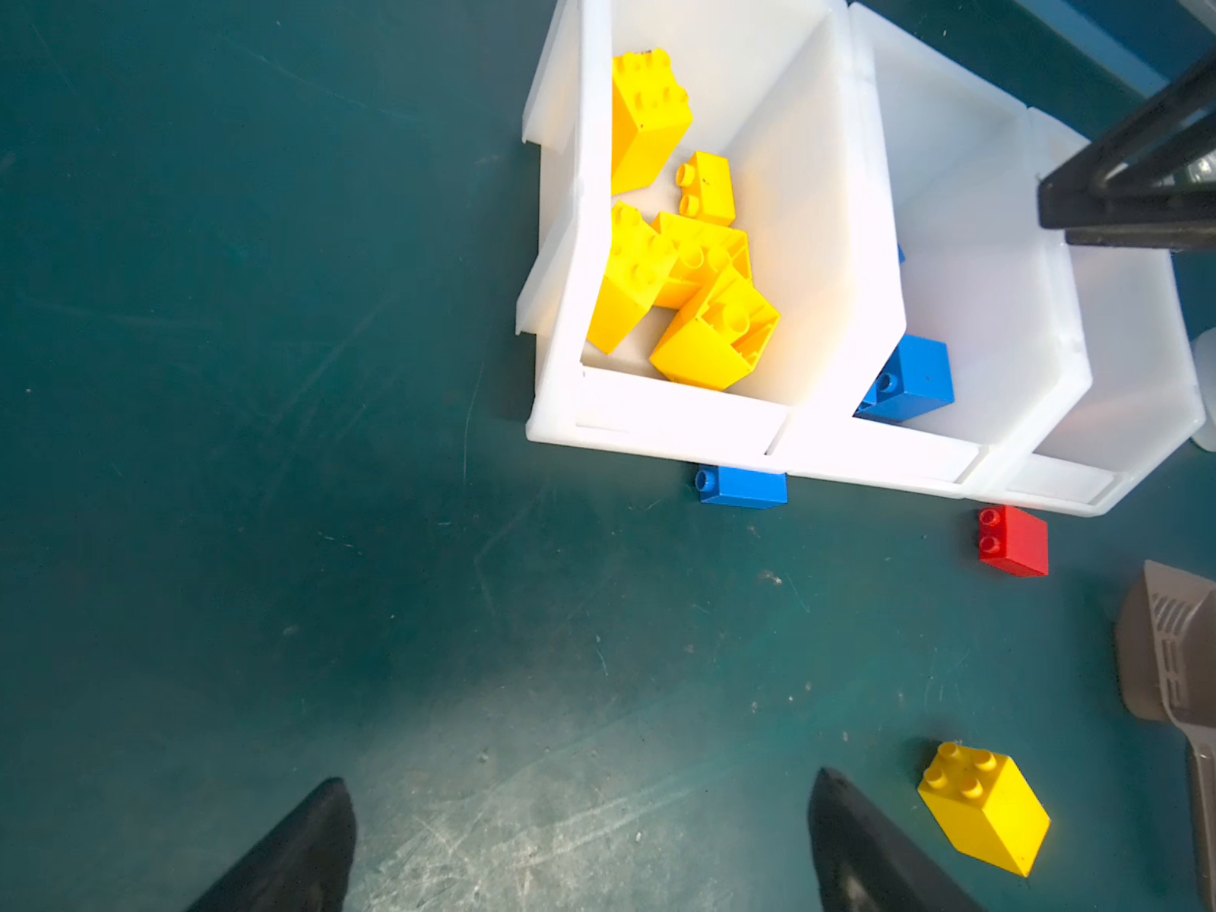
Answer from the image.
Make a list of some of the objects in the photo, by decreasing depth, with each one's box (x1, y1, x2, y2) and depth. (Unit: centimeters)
- red toy block: [979, 506, 1049, 578], 29.4 cm
- white plastic bin: [993, 110, 1205, 515], 28.6 cm
- white plastic bin: [777, 5, 1091, 497], 27.8 cm
- blue toy block: [856, 335, 955, 423], 25.7 cm
- yellow toy block: [676, 151, 736, 227], 25.0 cm
- white plastic bin: [517, 0, 904, 471], 23.8 cm
- yellow toy block: [652, 212, 752, 281], 23.2 cm
- yellow toy block: [918, 743, 1050, 878], 22.9 cm
- blue toy block: [695, 466, 788, 509], 22.5 cm
- yellow toy block: [611, 49, 692, 195], 21.3 cm
- yellow toy block: [650, 266, 780, 391], 20.4 cm
- yellow toy block: [587, 203, 677, 354], 19.7 cm

